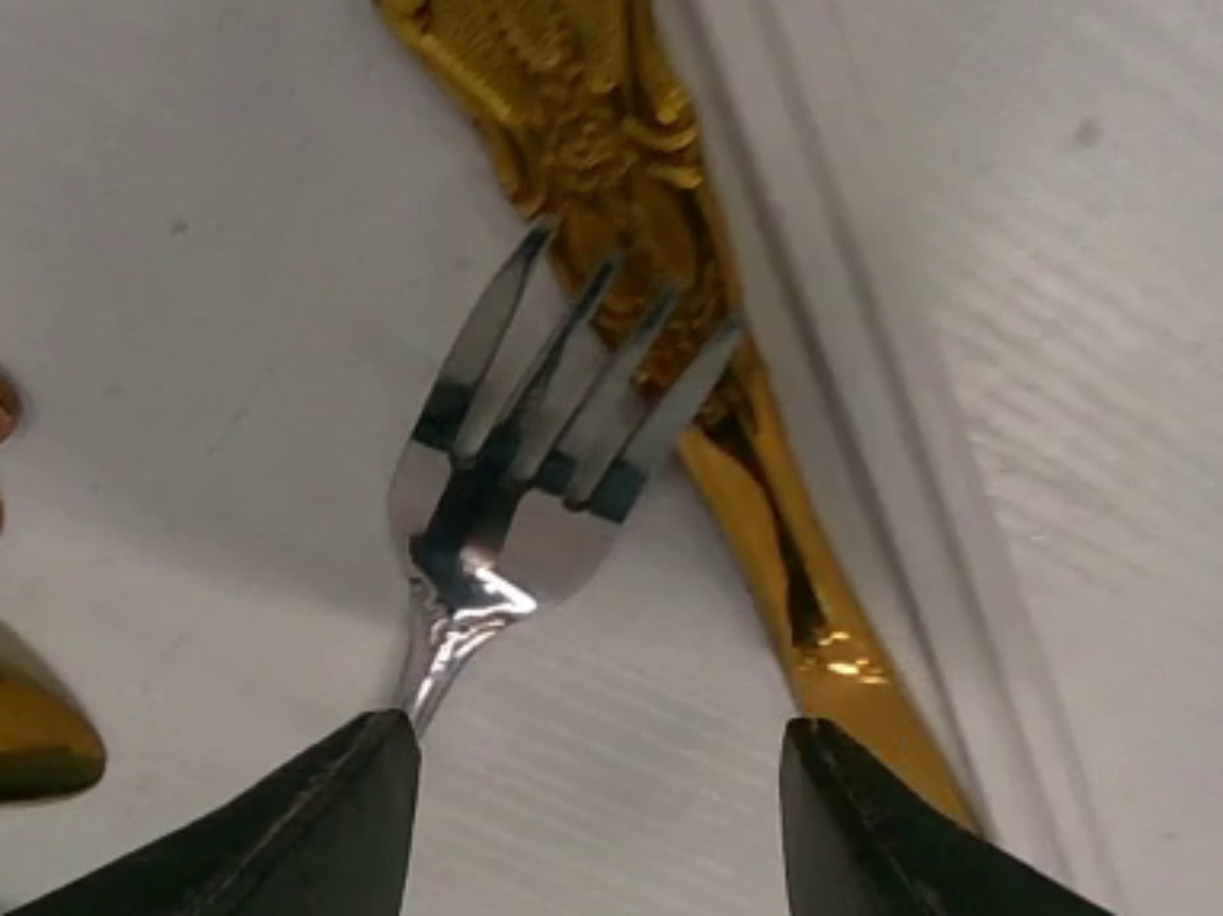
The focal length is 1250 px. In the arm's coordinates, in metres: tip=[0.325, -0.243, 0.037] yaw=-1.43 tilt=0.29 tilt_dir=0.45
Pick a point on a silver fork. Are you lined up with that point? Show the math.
Silver fork: at (506, 518)
Spot straight below the gripper: (610, 650)
Offset right in the image ≈ -0.012 m
Offset up in the image ≈ 0.021 m
Image right, in the arm's axes = (cos(yaw), sin(yaw)) = (cos(-1.43), sin(-1.43)) = (0.140, -0.990)
Image up, in the arm's axes = (-sin(yaw), cos(yaw)) = (0.990, 0.140)
Move = offset right × image right + offset up × image up = -0.012 × (0.140, -0.990) + 0.021 × (0.990, 0.140) = (0.019, 0.015) m
Goal = tip + move = (0.325, -0.243) + (0.019, 0.015) = (0.344, -0.228) m
Distance to move = √(0.019² + 0.015²) = 0.024 m
Lined up (within 0.02 m)? 0.024 ≥ 0.02, so no
